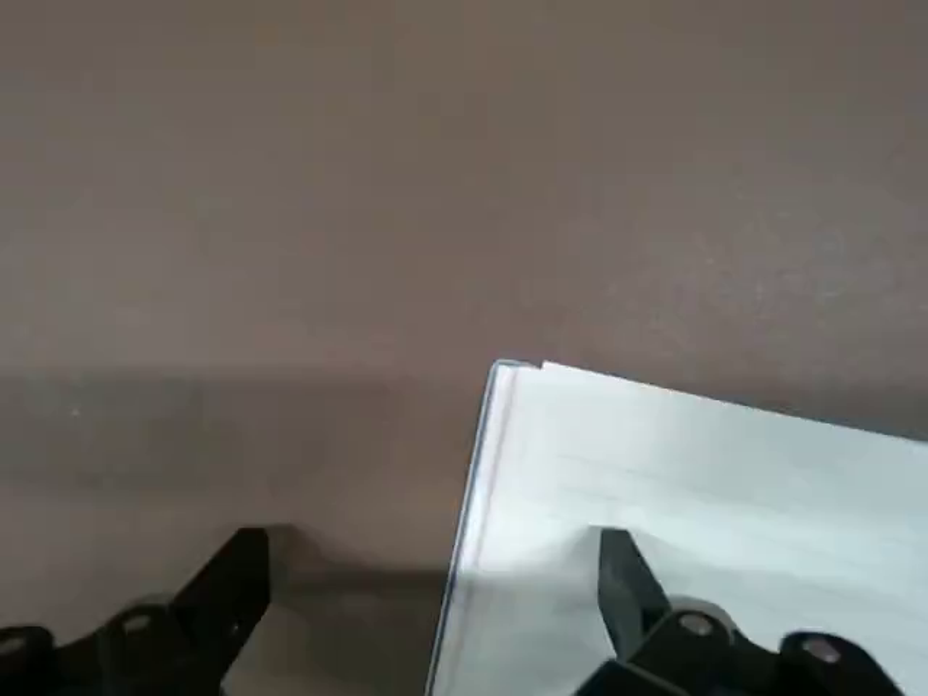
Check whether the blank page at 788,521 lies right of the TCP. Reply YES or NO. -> YES.
